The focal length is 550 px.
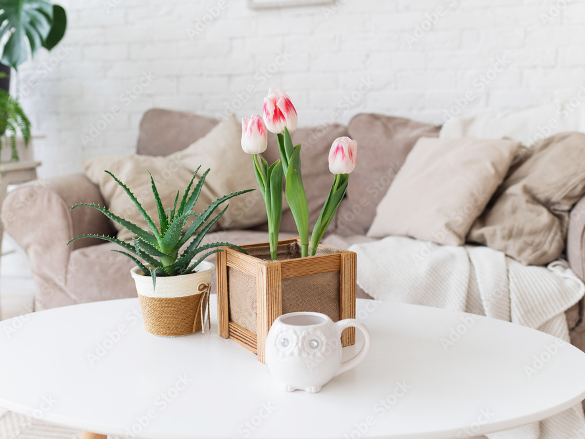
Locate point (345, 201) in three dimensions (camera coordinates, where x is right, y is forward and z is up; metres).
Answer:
(0.22, 2.24, 0.07)

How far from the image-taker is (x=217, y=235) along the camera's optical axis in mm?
2066

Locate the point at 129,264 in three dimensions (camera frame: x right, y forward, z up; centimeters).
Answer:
(-52, 175, -14)

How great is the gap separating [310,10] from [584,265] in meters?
1.62

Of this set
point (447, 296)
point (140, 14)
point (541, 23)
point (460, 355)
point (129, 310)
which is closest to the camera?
point (460, 355)

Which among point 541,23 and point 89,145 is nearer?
point 541,23

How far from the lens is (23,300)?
2.81m

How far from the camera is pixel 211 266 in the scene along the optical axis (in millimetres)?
1010

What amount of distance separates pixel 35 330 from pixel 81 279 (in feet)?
2.76

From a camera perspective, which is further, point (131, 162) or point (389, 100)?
point (389, 100)

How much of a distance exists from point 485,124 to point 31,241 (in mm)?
1704

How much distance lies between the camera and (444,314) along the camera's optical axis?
3.60ft

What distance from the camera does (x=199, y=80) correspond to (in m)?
2.67

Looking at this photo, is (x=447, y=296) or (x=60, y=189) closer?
(x=447, y=296)

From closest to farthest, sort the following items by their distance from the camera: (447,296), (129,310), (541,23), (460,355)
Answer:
(460,355) < (129,310) < (447,296) < (541,23)

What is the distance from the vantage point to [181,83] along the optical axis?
106 inches

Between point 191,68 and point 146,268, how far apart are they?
6.19 ft

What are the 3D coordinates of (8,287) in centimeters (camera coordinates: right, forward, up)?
(-135, 261, -32)

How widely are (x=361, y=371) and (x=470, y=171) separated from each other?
118cm

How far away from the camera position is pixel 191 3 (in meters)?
2.63

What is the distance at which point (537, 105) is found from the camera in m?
2.32

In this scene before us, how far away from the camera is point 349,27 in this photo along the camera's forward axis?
2463mm

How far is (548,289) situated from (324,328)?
0.99m
